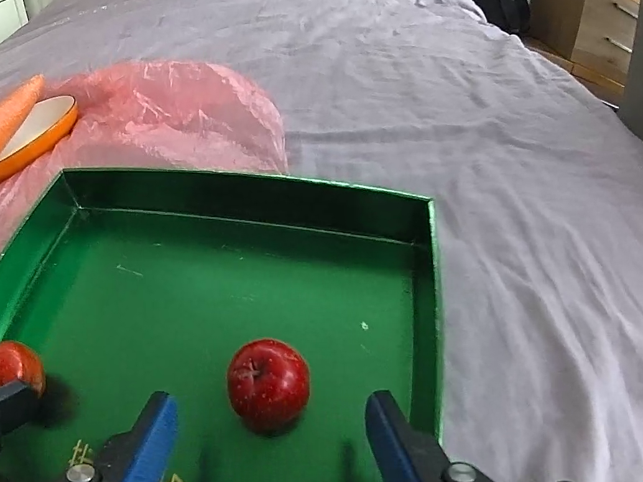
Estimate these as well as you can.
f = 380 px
Q1. Starting from the middle of the photo, should the arm slide right or left to touch the green tray at <135, 281>?
A1. left

Q2. Drag the green tray at <135, 281> horizontally toward the nearest side edge of the frame. Which of its sides is at the back, right or left?
A2. right

